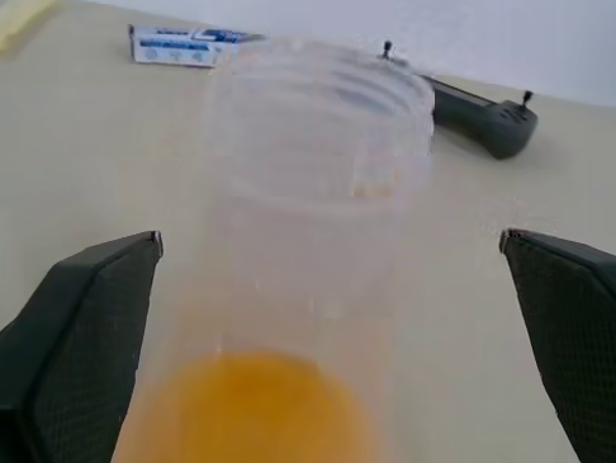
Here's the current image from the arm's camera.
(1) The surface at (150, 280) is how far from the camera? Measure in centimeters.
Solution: The surface at (150, 280) sits about 9.9 centimeters away.
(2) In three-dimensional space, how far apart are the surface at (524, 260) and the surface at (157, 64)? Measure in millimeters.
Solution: That's roughly 545 millimeters.
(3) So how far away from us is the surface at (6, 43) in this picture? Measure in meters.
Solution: I'd estimate 0.523 meters.
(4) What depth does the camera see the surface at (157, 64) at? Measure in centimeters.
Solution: Approximately 55.8 centimeters.
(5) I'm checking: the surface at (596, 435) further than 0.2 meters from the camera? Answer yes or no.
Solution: no
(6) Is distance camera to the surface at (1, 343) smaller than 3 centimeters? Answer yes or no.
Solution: no
